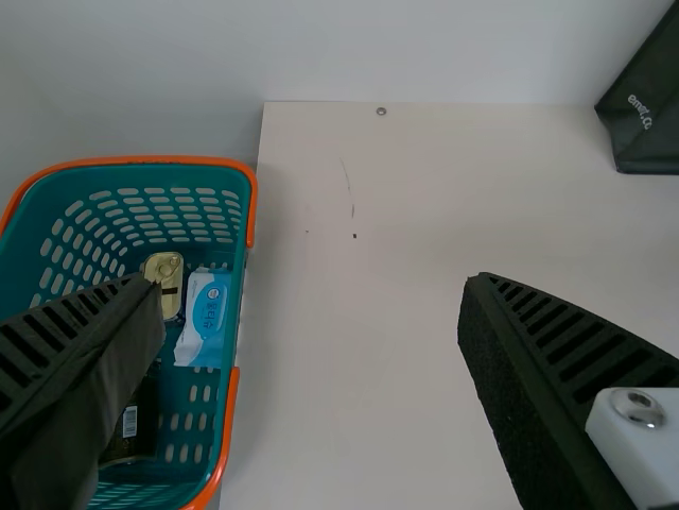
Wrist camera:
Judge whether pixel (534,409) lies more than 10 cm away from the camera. No.
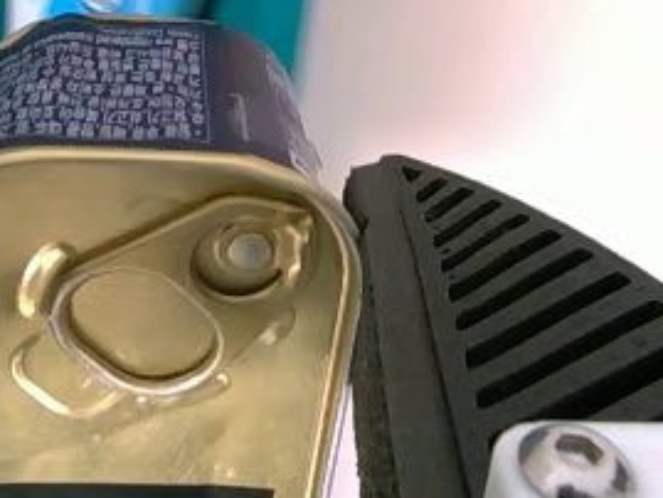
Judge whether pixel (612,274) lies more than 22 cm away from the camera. No.
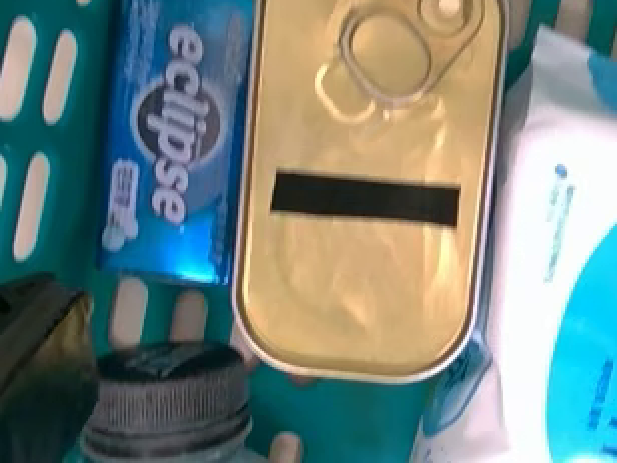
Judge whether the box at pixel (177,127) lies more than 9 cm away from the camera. Yes.
